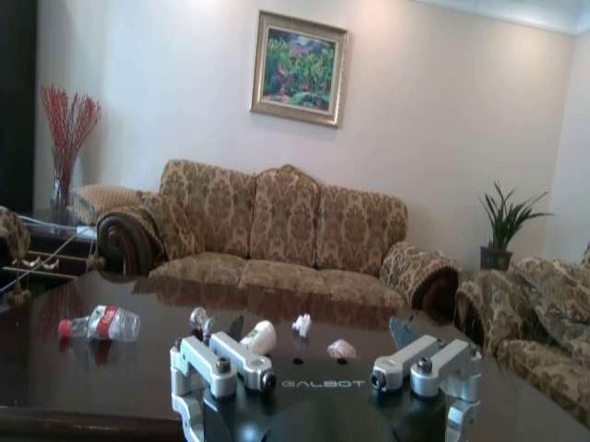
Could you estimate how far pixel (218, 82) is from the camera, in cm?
274.5
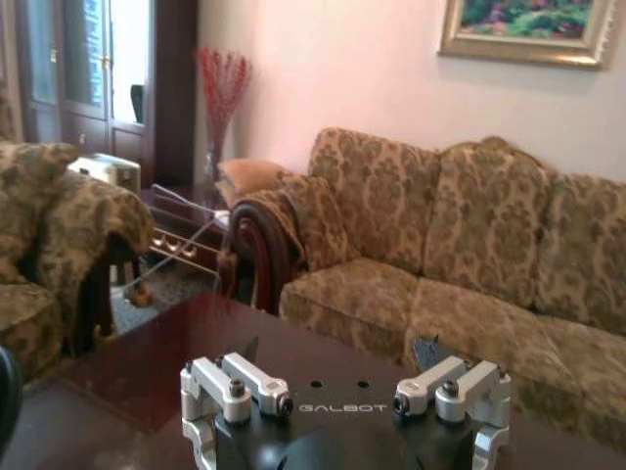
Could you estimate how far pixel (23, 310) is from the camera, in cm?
93.5
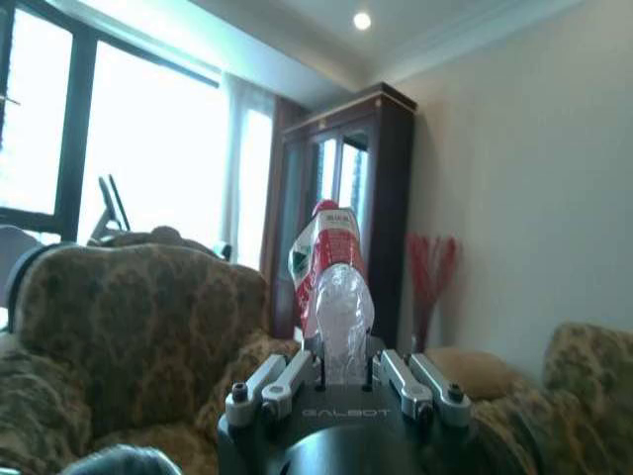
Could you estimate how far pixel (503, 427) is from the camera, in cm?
121.8
